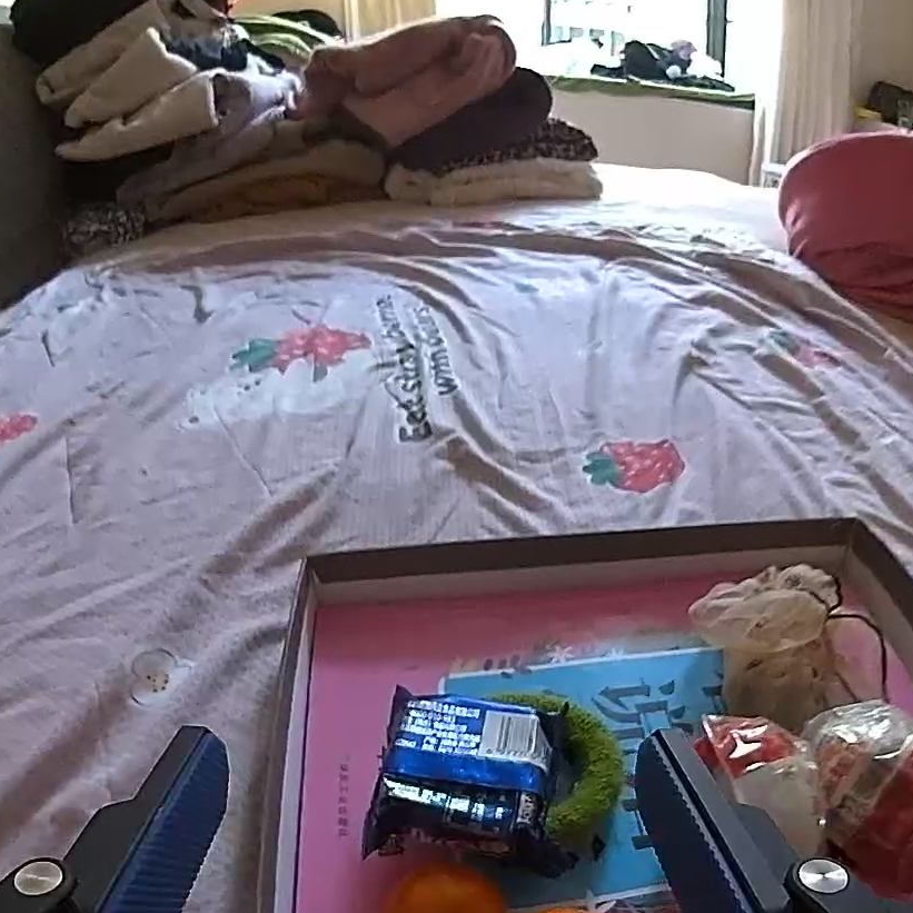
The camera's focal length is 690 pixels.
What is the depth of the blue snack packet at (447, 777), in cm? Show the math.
Physical size ≈ 5.7 cm
Edges: (378, 770), (556, 789)
Size in pixels = √((556 - 378)² + (789 - 770)²) = 179 px
Depth = focal length × physical size / size in pixels = 690 × 5.7 / 179 = 22.0 cm
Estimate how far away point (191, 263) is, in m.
0.766
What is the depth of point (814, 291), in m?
0.615
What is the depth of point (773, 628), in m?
0.251
